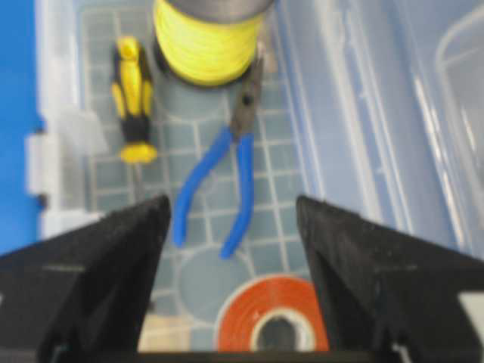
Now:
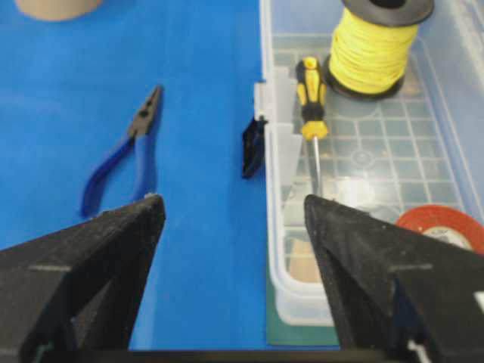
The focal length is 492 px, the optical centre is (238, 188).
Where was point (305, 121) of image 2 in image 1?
[125, 139]
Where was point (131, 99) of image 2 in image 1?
out of view
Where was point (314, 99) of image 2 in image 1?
[136, 108]
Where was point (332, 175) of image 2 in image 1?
hidden
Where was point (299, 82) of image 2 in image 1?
[112, 80]
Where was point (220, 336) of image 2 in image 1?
out of view
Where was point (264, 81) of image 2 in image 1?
[45, 127]
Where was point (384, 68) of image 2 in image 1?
[224, 59]
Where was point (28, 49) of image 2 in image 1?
out of view
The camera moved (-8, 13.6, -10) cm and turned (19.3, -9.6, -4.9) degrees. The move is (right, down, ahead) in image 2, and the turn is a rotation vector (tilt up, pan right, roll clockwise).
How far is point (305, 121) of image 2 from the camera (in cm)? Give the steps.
Match in image 1: (125, 139)
Lens distortion: small
Corrected for the turn = (125, 139) rotated by (-19.3, 9.6, 4.9) degrees = (206, 300)
Disparity in y = 300 - 121 = 179 px
Pixels from centre = 300 - 188 = 112 px
Depth = (focal length × move down - pixels from centre × move ahead) / disparity = (492 × 13.6 - 112 × (-10)) / 179 = (6691.2 - (-1120)) / 179 = 7811.2 / 179 = 43.6 cm
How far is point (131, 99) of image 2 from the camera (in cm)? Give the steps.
Match in image 1: out of view, so can't triangulate
Depth ≈ 47.2 cm
